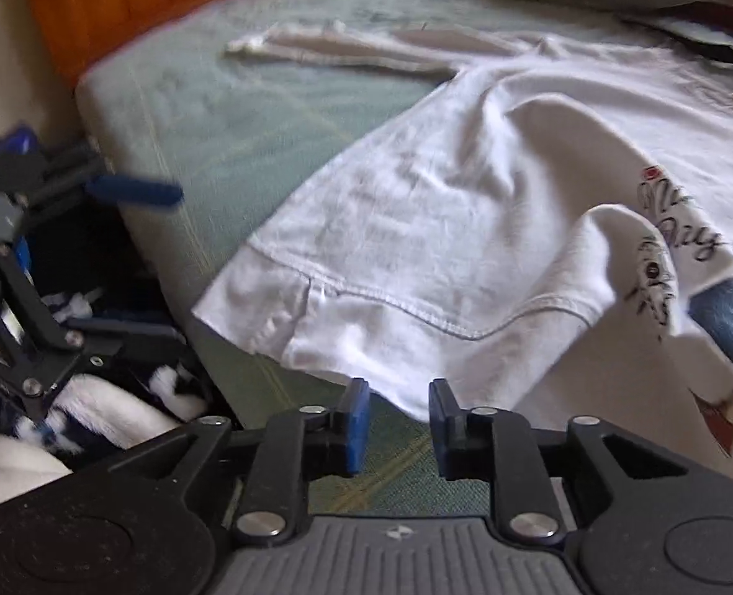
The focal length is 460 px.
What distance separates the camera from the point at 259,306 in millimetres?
263

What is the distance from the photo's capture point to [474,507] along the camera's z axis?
171mm

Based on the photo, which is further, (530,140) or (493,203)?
(530,140)

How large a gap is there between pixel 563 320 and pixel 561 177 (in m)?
0.148

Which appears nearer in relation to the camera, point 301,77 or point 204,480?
point 204,480

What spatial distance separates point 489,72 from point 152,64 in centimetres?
62.9

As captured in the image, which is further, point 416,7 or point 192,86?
point 416,7

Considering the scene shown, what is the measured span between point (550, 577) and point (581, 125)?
1.019 feet

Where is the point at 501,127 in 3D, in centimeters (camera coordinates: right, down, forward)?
(10.2, -13.0, 32.7)

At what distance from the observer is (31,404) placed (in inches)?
5.13

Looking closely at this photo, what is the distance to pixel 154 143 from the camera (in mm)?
457

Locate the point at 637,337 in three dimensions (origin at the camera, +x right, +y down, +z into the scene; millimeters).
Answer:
(128, 20, 193)

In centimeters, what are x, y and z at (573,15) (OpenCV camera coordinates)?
(28.9, -40.2, 52.2)

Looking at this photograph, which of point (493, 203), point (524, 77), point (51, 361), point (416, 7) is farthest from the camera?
point (416, 7)

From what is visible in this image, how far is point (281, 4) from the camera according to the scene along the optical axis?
80.9 cm

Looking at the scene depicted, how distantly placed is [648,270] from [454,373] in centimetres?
10.1

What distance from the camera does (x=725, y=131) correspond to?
28.1cm

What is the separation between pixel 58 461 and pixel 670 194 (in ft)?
1.310

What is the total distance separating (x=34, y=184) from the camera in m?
0.194

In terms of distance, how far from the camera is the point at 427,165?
0.313 m

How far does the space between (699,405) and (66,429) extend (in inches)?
13.72

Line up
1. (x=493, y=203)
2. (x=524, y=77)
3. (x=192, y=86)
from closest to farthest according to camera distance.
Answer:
(x=493, y=203) < (x=524, y=77) < (x=192, y=86)

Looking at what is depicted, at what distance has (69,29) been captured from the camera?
2.802ft
